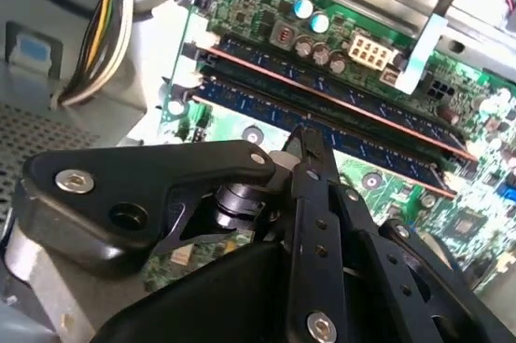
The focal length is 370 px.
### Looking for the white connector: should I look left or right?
right

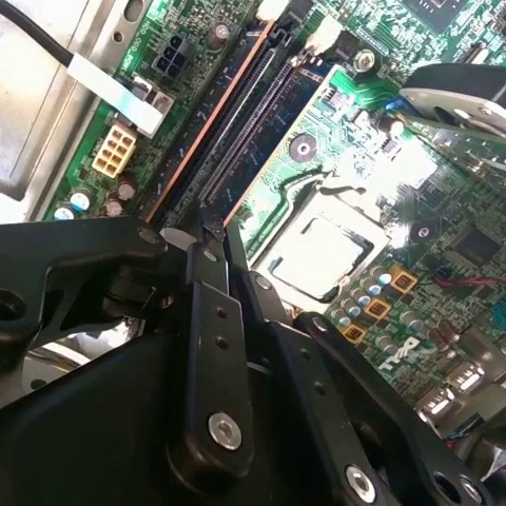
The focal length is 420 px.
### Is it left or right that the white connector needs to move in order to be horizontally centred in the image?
right

